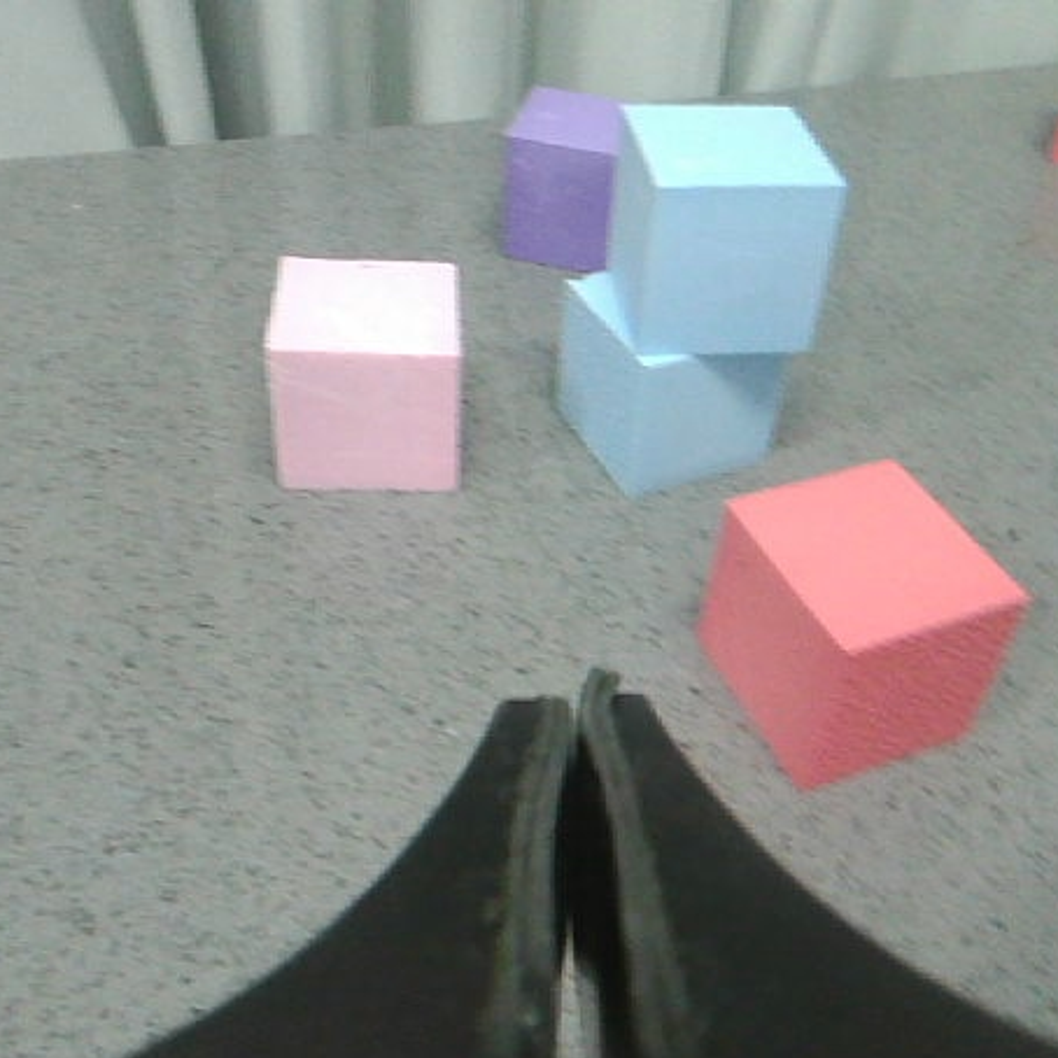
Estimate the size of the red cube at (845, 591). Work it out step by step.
Real size ≈ 9.0 cm
Edge pixels: (776, 487), (944, 739)
Apparent size = √((944 - 776)² + (739 - 487)²) = 303 px
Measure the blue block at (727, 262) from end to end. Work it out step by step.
Real size ≈ 8.3 cm
Edge pixels: (727, 106), (727, 353)
Apparent size = 353 - 106 = 247 px
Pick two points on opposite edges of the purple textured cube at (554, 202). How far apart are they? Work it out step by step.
Real size ≈ 8.2 cm
Edge pixels: (547, 264), (568, 91)
Apparent size = √((568 - 547)² + (264 - 91)²) = 174 px
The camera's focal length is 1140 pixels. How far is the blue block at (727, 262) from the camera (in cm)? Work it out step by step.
Depth = focal length × real size / apparent size = 1140 × 8.3 / 247 = 38.3 cm
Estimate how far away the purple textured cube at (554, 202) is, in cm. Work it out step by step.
Depth = focal length × real size / apparent size = 1140 × 8.2 / 174 = 53.7 cm
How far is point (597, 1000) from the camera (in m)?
0.093
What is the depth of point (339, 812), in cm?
31.2
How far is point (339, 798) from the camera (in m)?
0.315
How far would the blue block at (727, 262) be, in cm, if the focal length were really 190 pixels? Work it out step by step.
Depth = focal length × real size / apparent size = 190 × 8.3 / 247 = 6.4 cm
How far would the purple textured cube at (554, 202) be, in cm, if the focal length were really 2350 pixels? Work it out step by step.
Depth = focal length × real size / apparent size = 2350 × 8.2 / 174 = 110.7 cm
